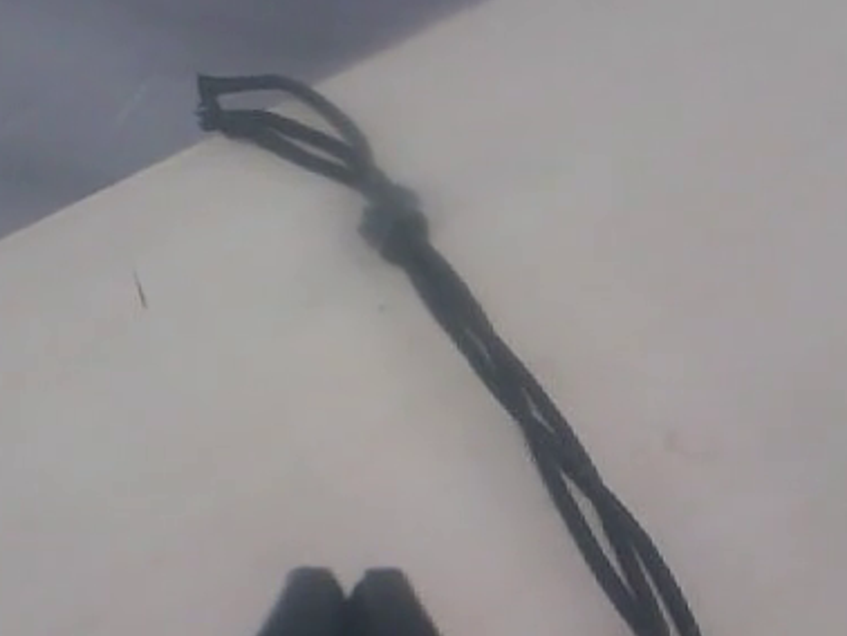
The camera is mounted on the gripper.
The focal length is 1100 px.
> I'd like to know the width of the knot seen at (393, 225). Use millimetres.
33 millimetres
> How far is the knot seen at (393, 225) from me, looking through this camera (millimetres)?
525 millimetres
